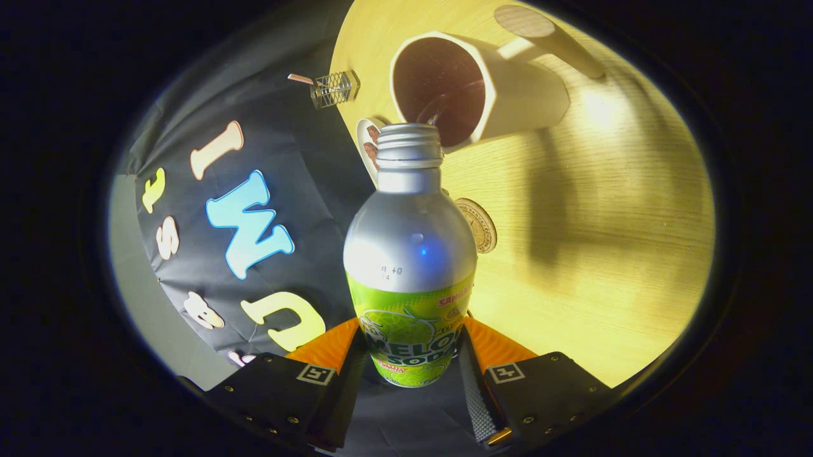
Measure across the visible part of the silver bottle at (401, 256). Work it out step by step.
Physical size ≈ 5.8 cm
Opposite edges: (345, 271), (474, 239)
Size in the image = √((474 - 345)² + (271 - 239)²) = 133 px
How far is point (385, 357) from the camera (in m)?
0.105
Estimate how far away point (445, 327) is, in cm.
9.3
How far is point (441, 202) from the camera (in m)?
0.083
